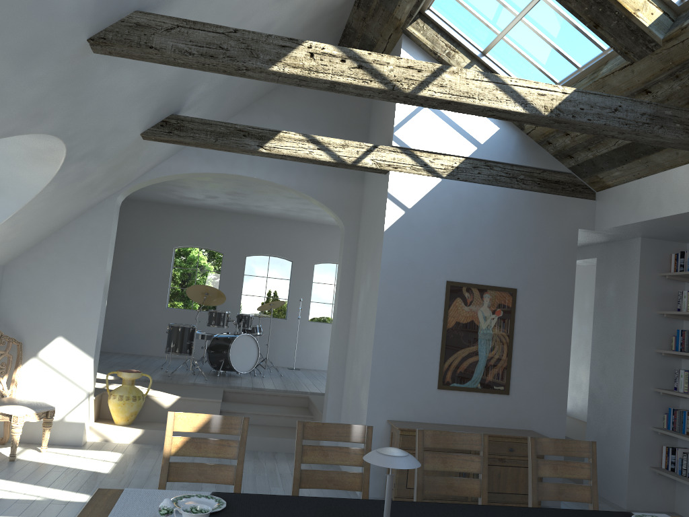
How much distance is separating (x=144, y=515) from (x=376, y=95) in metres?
2.77

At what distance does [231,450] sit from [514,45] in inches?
170

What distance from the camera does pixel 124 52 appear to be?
143 inches

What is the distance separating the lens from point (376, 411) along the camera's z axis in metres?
5.61

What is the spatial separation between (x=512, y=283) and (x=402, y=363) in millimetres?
1379

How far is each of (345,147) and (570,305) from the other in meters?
2.77

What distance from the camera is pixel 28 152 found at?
476 cm

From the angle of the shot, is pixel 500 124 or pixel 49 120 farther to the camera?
pixel 500 124

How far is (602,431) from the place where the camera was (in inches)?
256

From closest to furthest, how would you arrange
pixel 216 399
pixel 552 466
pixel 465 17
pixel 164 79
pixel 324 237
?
1. pixel 552 466
2. pixel 164 79
3. pixel 465 17
4. pixel 216 399
5. pixel 324 237

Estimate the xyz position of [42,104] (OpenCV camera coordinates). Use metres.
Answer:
(-1.94, -0.99, 3.82)

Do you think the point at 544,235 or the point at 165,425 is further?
the point at 165,425

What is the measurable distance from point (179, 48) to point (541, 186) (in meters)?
3.96

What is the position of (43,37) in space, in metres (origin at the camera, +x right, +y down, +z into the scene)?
(-1.62, -1.19, 3.20)

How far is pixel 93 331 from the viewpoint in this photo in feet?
21.0

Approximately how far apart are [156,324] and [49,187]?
666cm

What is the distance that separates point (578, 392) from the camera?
8871mm

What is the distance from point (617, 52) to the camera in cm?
439

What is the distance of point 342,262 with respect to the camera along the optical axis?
22.8 ft

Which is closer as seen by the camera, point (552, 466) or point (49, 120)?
point (552, 466)

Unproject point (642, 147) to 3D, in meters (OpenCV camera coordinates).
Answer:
(2.56, -0.95, 5.13)

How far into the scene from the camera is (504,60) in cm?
581

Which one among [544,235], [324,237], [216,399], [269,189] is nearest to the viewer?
[544,235]
